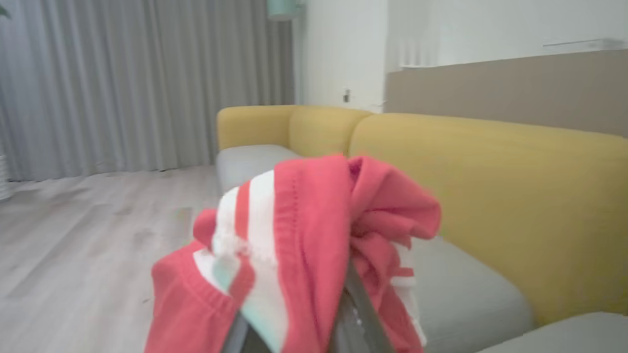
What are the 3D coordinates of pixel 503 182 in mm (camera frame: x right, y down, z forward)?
(490, 17, 798)

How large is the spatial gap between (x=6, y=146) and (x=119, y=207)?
181.1cm

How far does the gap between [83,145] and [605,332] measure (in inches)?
154.38

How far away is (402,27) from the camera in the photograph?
1.763m

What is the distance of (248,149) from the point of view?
2.408 meters

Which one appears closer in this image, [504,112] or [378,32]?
[504,112]

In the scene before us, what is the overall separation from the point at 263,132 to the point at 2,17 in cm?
264.0

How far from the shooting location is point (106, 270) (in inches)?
54.09

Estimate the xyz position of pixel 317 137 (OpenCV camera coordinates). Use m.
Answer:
(0.023, -0.262, 2.077)

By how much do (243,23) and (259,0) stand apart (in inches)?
11.68

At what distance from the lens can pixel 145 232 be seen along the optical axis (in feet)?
5.837

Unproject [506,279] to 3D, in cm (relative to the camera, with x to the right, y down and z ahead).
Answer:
(48.6, 26.0, 76.0)

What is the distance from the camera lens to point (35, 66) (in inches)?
110.16

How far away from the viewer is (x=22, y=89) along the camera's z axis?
2.793 meters

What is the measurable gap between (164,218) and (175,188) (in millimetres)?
729

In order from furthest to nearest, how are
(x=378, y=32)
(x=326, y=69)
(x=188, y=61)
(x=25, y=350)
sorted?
(x=188, y=61) > (x=326, y=69) > (x=378, y=32) > (x=25, y=350)

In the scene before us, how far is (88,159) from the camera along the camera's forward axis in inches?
122.21

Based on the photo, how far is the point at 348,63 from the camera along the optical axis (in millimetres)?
2264

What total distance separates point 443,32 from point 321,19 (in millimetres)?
1267

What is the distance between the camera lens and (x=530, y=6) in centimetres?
123.6

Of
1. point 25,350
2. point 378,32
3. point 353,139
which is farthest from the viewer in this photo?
point 378,32

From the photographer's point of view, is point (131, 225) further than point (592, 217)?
Yes

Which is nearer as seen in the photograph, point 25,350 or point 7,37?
point 25,350
